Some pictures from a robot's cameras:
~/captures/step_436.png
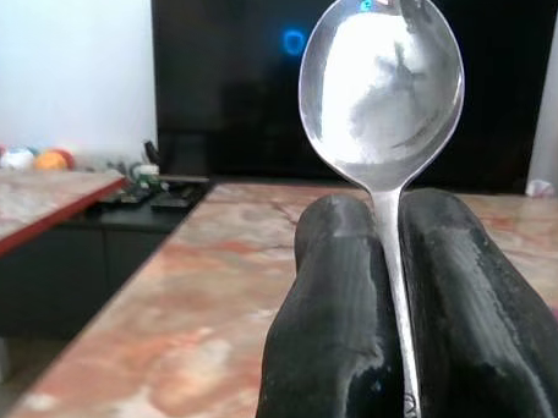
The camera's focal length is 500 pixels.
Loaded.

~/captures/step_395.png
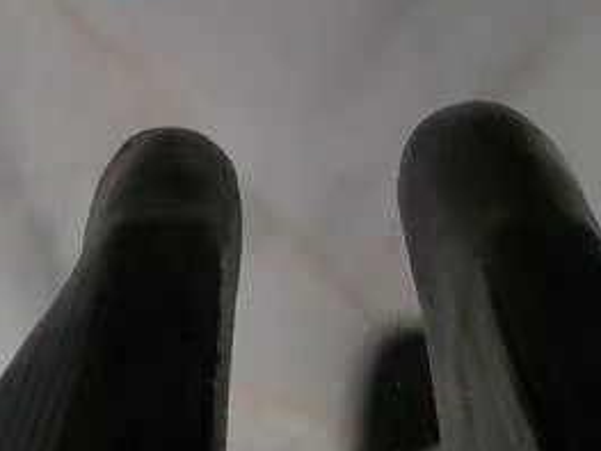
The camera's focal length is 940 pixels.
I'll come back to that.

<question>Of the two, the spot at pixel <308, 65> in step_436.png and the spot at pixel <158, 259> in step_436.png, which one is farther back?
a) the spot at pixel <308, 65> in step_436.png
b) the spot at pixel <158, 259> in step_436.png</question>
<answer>b</answer>
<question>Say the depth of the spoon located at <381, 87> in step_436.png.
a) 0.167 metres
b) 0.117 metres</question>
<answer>b</answer>
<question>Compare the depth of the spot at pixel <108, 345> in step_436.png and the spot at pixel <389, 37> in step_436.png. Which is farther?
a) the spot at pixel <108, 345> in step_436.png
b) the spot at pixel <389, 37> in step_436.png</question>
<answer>a</answer>
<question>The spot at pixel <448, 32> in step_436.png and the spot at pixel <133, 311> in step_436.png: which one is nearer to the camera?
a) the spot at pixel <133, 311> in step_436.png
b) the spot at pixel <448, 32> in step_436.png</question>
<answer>b</answer>
